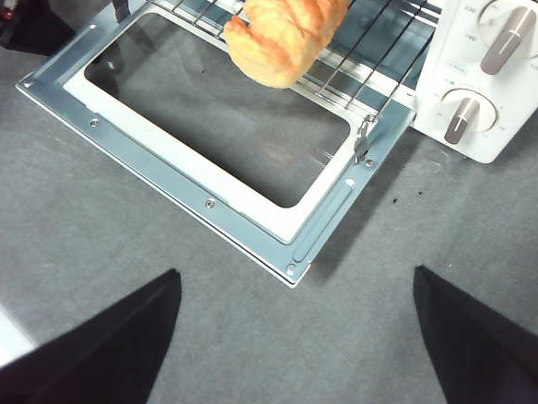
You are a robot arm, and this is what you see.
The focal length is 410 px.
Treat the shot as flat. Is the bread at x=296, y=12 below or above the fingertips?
Above

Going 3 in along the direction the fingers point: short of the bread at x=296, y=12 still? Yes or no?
Yes

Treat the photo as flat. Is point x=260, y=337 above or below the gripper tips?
Below

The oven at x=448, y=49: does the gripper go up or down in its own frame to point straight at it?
up

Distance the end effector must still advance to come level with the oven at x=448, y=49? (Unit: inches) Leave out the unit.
6.0

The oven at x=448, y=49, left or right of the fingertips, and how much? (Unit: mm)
right: 89

